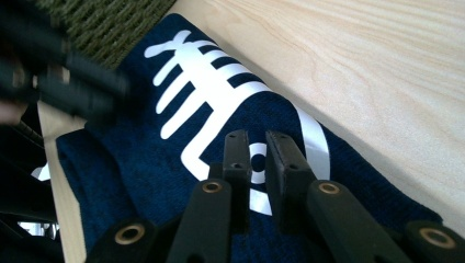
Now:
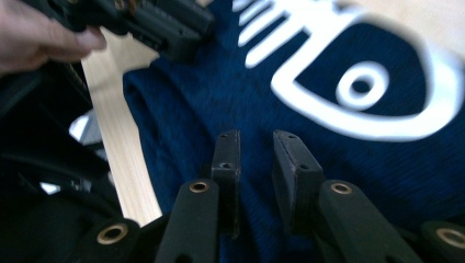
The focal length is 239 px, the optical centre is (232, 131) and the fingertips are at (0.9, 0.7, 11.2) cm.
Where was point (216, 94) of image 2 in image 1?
[139, 166]
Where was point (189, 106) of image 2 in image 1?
[119, 175]
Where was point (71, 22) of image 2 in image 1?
out of view
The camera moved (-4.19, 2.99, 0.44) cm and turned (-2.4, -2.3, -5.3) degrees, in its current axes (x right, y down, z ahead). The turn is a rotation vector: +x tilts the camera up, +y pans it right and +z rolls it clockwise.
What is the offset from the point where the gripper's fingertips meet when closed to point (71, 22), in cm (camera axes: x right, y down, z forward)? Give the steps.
Match in image 1: out of view, so can't triangulate
Estimated depth ≈ 13.8 cm
Right of the camera = (x − centre x) × depth / focal length = (71 − 232) × 13.8 / 239 = -9.3 cm
Down from the camera = (y − centre y) × depth / focal length = (22 − 131) × 13.8 / 239 = -6.3 cm
From the fingertips = (right, down, depth) − fingertips = (-9.3, -6.3, 13.8) − (0.9, 0.7, 11.2) = (-10.2, -7.0, 2.6) cm
Between the fingers? no
